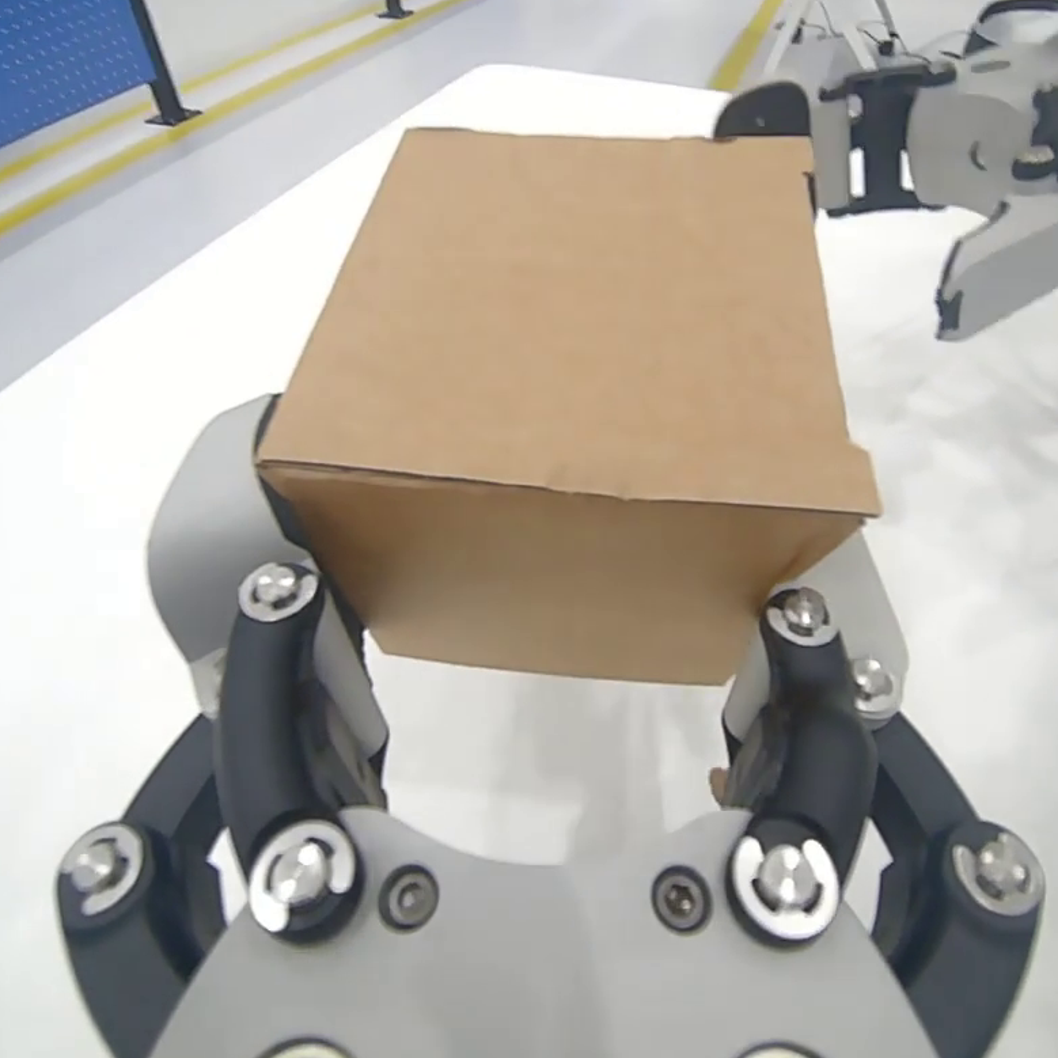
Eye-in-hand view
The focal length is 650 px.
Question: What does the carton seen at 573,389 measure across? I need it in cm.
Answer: 7.7cm

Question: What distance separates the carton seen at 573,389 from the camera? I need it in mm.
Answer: 89mm

